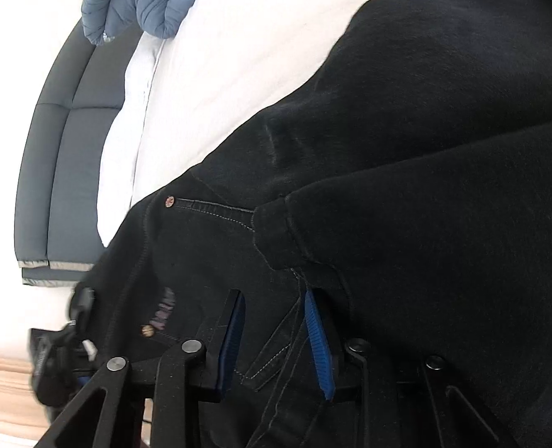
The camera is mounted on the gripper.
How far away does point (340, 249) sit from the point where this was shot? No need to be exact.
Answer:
roughly 104 millimeters
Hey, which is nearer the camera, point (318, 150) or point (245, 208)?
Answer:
point (318, 150)
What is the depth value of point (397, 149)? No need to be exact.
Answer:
roughly 91 millimeters
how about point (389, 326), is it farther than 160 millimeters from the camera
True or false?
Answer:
false
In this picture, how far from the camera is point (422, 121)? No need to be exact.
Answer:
roughly 83 millimeters
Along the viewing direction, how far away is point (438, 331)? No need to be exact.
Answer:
roughly 75 millimeters
